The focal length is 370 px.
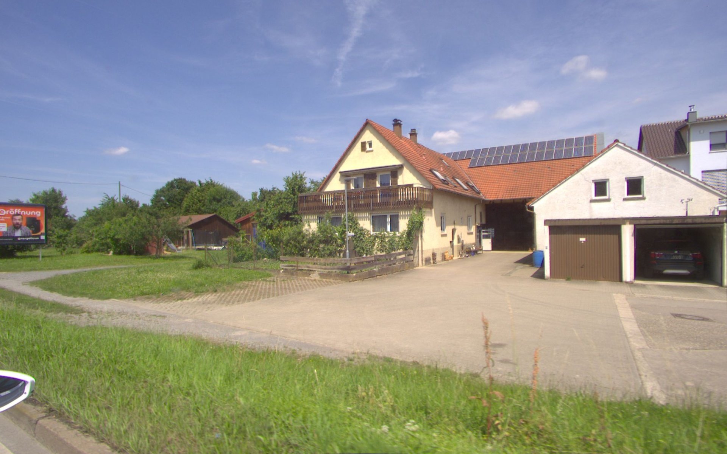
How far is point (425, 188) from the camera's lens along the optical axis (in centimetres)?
2346

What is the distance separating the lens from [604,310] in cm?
1017

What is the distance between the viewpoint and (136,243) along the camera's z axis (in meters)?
30.0

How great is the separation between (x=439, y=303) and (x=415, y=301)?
68cm

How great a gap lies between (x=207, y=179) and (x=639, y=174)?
65.6 meters

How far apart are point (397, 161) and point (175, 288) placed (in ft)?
51.9

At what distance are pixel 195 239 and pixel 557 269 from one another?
40.7m

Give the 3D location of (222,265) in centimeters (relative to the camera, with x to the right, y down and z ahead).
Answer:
(-817, 173, 2150)

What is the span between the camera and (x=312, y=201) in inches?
996

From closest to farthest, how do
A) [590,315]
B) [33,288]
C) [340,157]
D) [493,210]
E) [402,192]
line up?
[590,315] → [33,288] → [402,192] → [340,157] → [493,210]

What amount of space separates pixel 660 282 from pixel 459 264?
1042cm

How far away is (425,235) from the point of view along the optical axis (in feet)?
73.2

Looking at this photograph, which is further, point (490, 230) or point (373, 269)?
point (490, 230)

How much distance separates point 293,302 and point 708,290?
47.0 feet

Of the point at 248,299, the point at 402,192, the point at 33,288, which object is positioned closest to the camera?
the point at 248,299

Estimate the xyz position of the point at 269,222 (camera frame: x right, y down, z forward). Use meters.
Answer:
(-7.86, -0.92, 30.76)

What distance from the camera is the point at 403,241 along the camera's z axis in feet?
69.1

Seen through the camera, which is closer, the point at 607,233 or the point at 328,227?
the point at 607,233

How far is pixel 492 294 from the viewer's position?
1258cm

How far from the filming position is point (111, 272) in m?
17.6

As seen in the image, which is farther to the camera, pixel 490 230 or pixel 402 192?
pixel 490 230

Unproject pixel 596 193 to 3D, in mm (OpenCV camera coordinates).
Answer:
(12666, -2152, 20291)

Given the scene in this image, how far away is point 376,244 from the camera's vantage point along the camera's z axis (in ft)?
75.4
